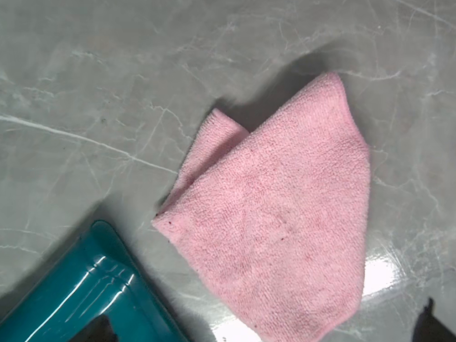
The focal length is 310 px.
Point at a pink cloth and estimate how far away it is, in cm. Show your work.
Location: (262, 215)
Endpoints: (212, 111), (362, 285)
Span in pixels = √((362 - 212)² + (285 - 111)²) = 230 px
Actual span ≈ 17.2 cm
Distance = focal length × actual span / span in pixels = 310 × 17.2 / 230 = 23.2 cm
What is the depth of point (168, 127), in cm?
26.0
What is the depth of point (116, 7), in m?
0.253
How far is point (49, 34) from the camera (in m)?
0.261
